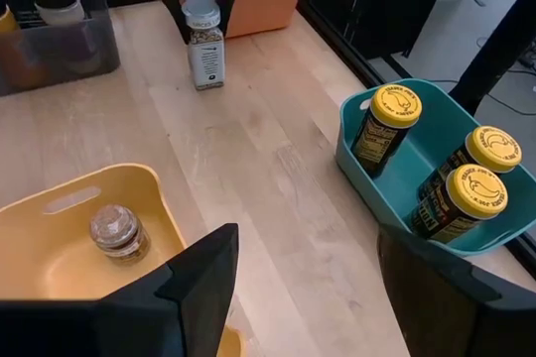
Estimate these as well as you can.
> Set the gripper width for the grey-lidded jar at [118, 232]: how wide is it, in cm? No need to be exact. Number only.
4
> I want to know how far the teal bin is from the camera. Report lengths in cm. No need to be exact. Number only.
40
> Length of the straight line joining the grey-lidded jar at [118, 232] and the teal bin at [436, 137], in cm? No need to be exact. Number only.
37
